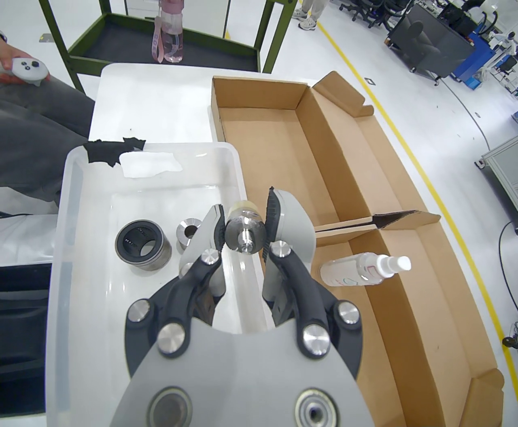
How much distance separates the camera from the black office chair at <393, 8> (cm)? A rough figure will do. Around 276 cm
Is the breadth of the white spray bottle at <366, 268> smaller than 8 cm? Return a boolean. True
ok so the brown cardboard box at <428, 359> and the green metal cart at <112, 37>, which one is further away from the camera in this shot The green metal cart
